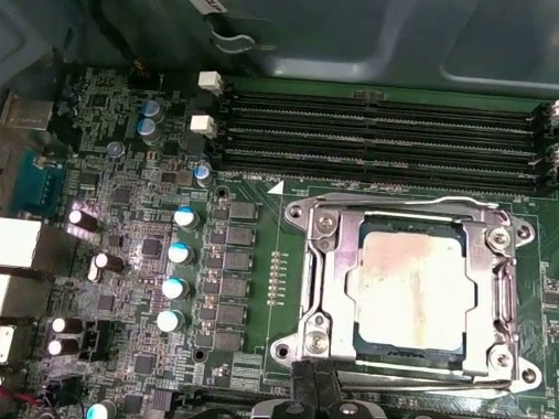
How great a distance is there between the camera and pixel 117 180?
19.1cm

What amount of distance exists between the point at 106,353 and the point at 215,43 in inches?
5.25

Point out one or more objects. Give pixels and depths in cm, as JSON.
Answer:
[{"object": "cpu", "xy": [407, 287], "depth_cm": 16.7}]

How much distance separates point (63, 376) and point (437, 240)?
0.153 metres

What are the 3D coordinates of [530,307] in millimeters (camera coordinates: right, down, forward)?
(100, 39, 171)

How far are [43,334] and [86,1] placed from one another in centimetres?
12.9

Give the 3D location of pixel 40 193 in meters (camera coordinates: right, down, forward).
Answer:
(-0.099, -0.007, 0.182)

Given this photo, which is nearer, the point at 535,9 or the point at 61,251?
the point at 535,9

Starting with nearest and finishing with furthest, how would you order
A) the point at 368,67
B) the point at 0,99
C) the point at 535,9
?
the point at 535,9 → the point at 0,99 → the point at 368,67

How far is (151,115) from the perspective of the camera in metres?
0.190

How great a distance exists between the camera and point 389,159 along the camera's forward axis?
7.34 inches

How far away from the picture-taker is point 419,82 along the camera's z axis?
19.4 centimetres

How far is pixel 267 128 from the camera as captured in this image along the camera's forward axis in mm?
192

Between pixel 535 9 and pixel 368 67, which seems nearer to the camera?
pixel 535 9

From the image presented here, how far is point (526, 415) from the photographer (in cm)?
16.0

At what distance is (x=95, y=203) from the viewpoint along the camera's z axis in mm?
188

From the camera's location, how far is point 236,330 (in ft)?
0.565

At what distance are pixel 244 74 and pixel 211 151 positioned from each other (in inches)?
1.82
